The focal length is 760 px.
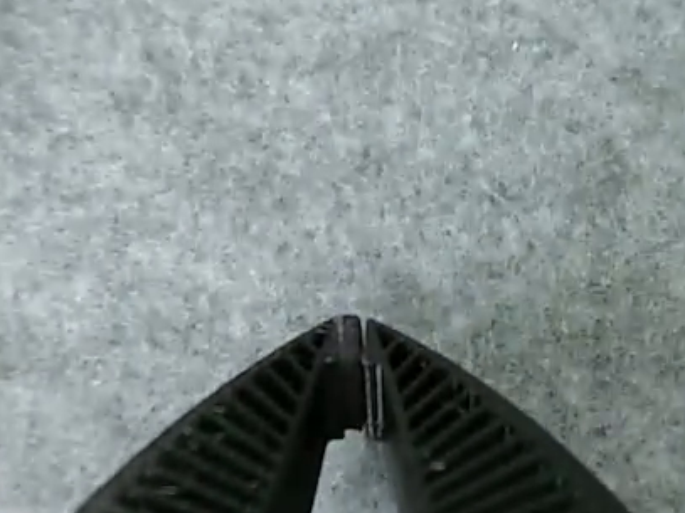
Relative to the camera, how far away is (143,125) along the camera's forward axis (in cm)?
17.2

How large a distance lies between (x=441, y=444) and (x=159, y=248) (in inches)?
3.64

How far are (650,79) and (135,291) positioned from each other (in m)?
0.120

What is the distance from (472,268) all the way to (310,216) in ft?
0.120

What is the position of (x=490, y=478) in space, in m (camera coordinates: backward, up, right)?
(-0.092, -0.026, 0.018)

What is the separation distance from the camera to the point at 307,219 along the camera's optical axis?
16.6 cm

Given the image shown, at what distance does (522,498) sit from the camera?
8.9 cm

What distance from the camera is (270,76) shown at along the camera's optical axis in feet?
0.554

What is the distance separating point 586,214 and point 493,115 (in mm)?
29

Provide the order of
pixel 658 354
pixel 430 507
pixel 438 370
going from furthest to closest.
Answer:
pixel 658 354
pixel 438 370
pixel 430 507

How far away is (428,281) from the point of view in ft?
0.533

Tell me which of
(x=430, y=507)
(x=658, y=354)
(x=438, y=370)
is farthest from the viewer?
(x=658, y=354)

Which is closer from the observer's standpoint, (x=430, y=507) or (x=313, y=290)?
(x=430, y=507)

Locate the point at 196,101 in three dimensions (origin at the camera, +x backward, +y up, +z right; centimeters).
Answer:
(-17.1, 3.4, -3.2)

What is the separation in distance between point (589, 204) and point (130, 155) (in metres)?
0.101

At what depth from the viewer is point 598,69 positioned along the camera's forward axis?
6.29 inches

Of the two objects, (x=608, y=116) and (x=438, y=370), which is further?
(x=608, y=116)

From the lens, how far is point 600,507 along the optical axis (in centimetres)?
8.7

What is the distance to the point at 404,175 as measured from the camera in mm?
164

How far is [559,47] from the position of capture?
0.528 feet

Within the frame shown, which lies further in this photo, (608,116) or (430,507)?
(608,116)

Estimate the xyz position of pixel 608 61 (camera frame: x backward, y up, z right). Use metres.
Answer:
(-0.159, 0.042, 0.057)

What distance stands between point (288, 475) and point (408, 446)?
0.052ft
